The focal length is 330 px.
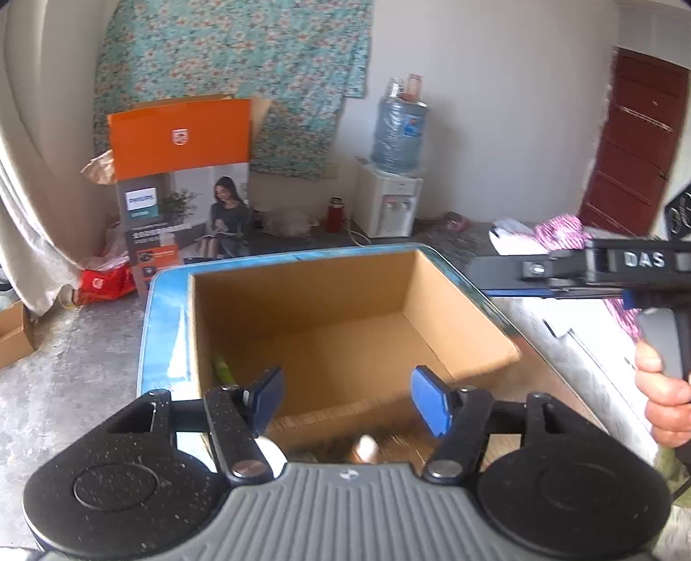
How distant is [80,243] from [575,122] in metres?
3.37

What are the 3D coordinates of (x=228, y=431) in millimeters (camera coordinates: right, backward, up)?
(-29, -72, -37)

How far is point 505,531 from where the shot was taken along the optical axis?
0.04 meters

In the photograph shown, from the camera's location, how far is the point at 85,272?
3.251ft

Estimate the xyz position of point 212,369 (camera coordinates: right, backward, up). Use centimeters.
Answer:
(-16.1, -36.6, -10.6)

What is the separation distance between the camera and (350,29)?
4.425 feet

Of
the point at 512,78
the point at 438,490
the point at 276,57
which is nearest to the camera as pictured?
the point at 438,490

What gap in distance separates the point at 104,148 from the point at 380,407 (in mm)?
1733

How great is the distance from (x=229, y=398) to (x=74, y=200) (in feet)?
4.78

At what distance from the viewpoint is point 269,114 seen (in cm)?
150.0

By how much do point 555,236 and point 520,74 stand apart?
1.81m

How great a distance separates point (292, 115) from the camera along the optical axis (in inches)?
60.72

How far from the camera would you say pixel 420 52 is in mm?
1503

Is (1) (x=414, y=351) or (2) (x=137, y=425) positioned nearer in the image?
(2) (x=137, y=425)

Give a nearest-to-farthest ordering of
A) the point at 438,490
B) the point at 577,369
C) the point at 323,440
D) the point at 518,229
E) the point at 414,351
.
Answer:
the point at 438,490, the point at 323,440, the point at 414,351, the point at 577,369, the point at 518,229

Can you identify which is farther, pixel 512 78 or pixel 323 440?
pixel 512 78

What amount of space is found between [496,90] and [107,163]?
213.9 cm

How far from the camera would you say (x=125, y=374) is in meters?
0.87

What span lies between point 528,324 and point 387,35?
1607 millimetres

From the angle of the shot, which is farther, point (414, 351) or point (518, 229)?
point (518, 229)

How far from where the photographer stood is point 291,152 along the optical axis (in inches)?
64.80

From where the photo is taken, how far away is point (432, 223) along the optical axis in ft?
6.91

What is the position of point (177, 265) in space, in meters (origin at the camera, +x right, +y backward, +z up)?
(-0.597, -1.076, 0.060)
